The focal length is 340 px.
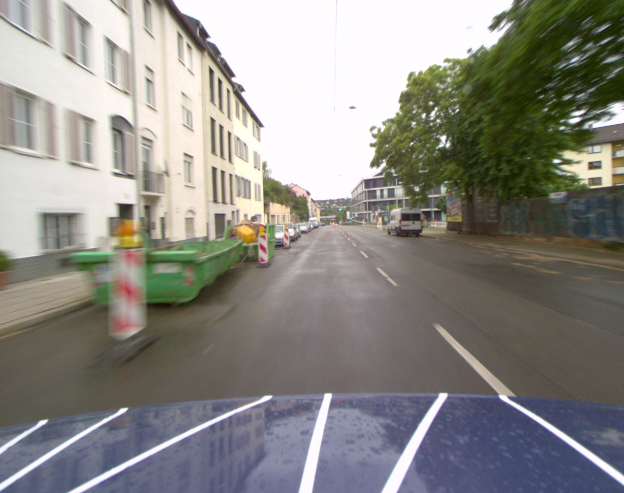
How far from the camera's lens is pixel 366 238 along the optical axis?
32450mm

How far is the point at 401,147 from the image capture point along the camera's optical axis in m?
21.9

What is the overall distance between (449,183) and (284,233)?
36.6 feet

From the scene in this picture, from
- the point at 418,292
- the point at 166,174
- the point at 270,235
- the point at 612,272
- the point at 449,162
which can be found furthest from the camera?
the point at 449,162

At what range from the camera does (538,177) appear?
16.2m

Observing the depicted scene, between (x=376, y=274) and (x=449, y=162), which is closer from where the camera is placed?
(x=376, y=274)

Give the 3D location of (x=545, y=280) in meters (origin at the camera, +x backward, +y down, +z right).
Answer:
(-8.78, 0.89, 6.19)

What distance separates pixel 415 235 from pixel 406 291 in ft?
70.2

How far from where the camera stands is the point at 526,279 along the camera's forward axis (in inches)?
363

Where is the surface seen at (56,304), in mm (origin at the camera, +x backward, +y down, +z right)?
(-7422, 1174, -5255)

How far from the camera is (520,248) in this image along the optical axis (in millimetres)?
16056

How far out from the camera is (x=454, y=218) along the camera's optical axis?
2803 cm

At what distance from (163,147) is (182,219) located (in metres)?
3.78

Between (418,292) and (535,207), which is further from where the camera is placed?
(535,207)

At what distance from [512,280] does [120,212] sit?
14.0 m

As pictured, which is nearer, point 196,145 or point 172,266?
point 172,266

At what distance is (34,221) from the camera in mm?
9636

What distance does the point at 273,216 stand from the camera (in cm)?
4809

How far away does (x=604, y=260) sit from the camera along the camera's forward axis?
36.9ft

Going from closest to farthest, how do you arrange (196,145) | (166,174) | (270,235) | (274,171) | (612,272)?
(612,272) → (270,235) → (166,174) → (196,145) → (274,171)

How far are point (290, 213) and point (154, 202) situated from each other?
49.0 metres

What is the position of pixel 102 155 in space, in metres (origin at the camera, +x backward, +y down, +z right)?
(-12.17, -3.24, -7.34)

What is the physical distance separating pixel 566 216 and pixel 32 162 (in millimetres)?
19494
